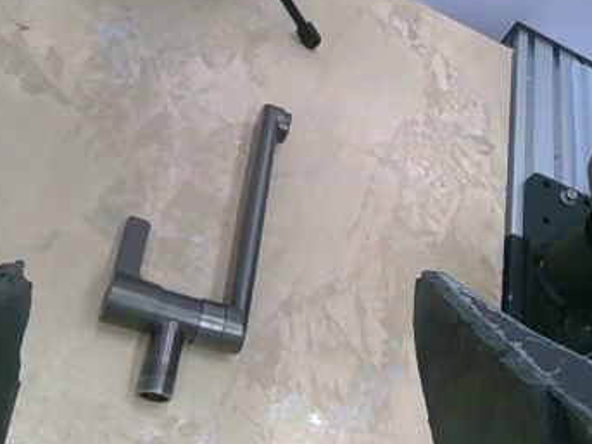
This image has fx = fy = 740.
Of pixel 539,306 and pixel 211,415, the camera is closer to pixel 211,415.
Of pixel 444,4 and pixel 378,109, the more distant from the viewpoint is pixel 444,4.
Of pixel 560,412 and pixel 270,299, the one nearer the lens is pixel 560,412.
